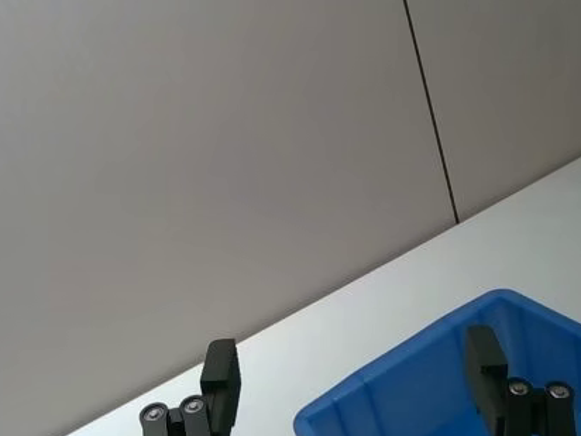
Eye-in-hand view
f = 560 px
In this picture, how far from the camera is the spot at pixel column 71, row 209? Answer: Looks like 48.1 centimetres.
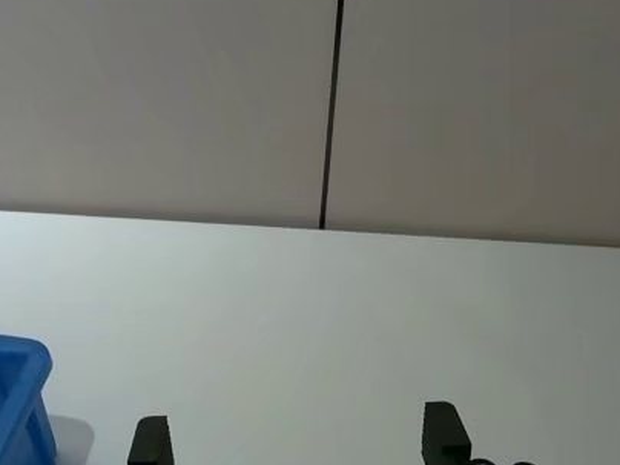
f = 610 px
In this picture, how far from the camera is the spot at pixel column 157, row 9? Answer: Looks like 40.8 centimetres.
